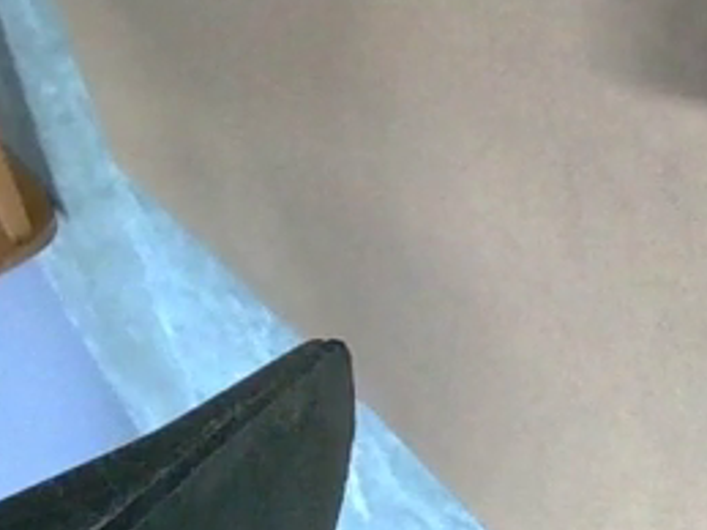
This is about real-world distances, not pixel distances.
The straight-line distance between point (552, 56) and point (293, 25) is 9 cm.
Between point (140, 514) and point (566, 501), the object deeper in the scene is point (566, 501).
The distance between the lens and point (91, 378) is 74 cm.
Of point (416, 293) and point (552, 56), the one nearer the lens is point (552, 56).
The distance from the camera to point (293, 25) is 27 cm.
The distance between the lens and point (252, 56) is 30 cm.
